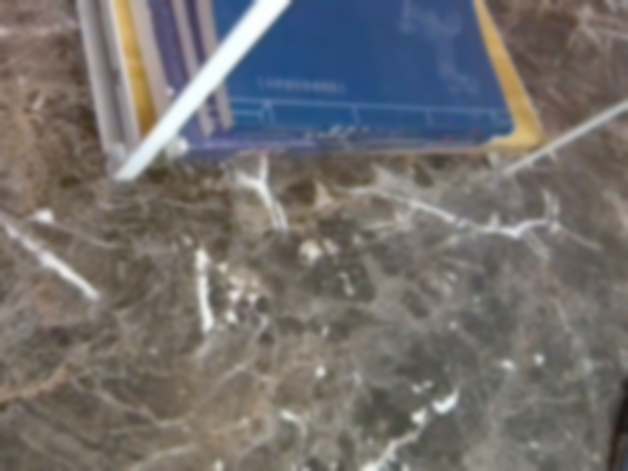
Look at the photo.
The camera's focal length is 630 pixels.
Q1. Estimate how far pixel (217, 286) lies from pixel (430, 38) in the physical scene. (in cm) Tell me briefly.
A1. About 17.1 centimeters.

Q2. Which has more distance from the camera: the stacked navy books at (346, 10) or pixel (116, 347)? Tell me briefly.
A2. The stacked navy books at (346, 10) is the more distant one.

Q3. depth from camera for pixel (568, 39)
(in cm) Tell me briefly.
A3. Roughly 61.7 centimeters from the viewpoint.

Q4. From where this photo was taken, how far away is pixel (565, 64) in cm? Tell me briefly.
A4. Around 59.7 centimeters.

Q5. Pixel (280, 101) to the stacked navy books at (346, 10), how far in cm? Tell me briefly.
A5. About 7.1 centimeters.

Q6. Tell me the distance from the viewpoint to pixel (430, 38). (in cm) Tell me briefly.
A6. Depth: 35.9 centimeters.

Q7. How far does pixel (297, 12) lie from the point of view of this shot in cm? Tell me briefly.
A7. Roughly 30.1 centimeters from the viewpoint.

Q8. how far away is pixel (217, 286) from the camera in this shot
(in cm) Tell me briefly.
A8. Pixel (217, 286) sits about 30.9 centimeters away.

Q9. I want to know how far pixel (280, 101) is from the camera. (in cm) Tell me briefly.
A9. Pixel (280, 101) sits about 28.2 centimeters away.

